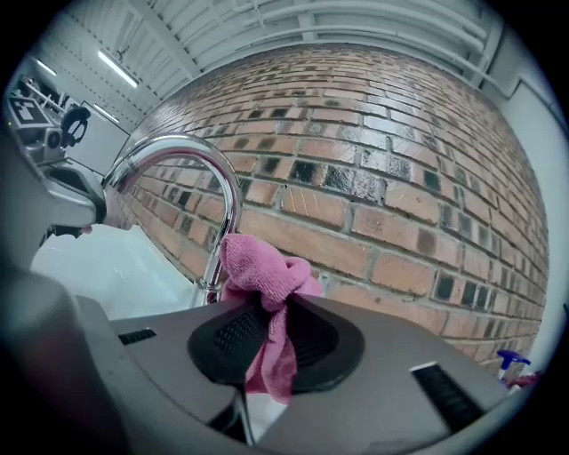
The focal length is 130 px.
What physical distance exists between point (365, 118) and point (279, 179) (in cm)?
25.9

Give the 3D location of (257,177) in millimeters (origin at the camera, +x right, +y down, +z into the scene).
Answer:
(-49, -99, 266)

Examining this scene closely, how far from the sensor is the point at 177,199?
33.2cm

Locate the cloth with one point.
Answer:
(264, 289)

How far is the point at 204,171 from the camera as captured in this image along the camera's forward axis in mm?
322

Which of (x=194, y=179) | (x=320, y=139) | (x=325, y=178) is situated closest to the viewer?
(x=325, y=178)

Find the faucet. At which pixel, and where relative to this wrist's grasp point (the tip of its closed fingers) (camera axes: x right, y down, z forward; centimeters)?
[233, 197], offset (-4.9, -8.5, 4.5)

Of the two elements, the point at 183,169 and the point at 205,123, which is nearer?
the point at 183,169

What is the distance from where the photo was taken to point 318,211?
0.216 metres

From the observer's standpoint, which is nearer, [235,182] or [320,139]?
[235,182]

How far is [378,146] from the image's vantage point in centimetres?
21.2

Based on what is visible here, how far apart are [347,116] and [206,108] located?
0.613 m

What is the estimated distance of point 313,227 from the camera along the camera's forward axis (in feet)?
0.697

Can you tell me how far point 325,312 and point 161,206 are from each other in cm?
52.1

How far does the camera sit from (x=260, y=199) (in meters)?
0.251

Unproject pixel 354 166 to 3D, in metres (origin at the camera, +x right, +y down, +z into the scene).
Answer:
(0.135, -0.108, 0.216)

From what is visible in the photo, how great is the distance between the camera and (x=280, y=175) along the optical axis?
0.252m

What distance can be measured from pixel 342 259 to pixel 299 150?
225mm

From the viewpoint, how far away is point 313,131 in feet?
0.850
